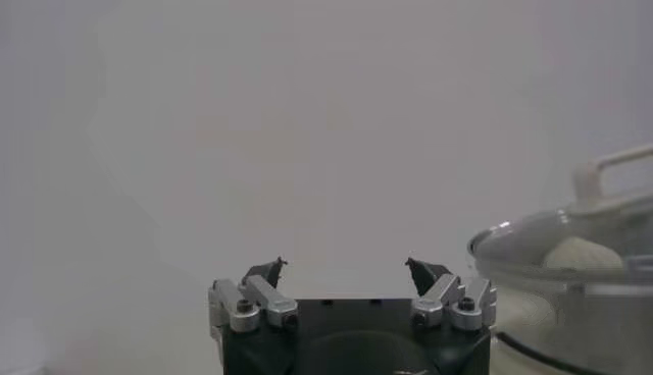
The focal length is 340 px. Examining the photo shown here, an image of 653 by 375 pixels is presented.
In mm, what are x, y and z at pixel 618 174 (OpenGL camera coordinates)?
(538, 26, -615)

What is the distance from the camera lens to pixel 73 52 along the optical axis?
533 millimetres

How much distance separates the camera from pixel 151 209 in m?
0.557

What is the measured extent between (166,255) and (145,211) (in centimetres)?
8.1

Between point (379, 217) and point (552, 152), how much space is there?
34.1cm

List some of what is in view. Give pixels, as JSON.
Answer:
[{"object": "covered steamer", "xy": [571, 267]}]

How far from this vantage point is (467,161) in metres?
0.591

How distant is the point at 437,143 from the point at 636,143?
15.11 inches

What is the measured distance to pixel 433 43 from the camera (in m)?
0.584

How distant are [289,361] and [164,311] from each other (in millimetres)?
531

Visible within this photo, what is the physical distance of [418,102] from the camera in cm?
58.3

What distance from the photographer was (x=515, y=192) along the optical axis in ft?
1.960

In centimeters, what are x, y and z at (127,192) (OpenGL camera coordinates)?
(-33.3, -0.5, -55.2)

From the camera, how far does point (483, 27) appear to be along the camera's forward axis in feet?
1.945

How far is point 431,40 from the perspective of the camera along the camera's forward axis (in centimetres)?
58.4
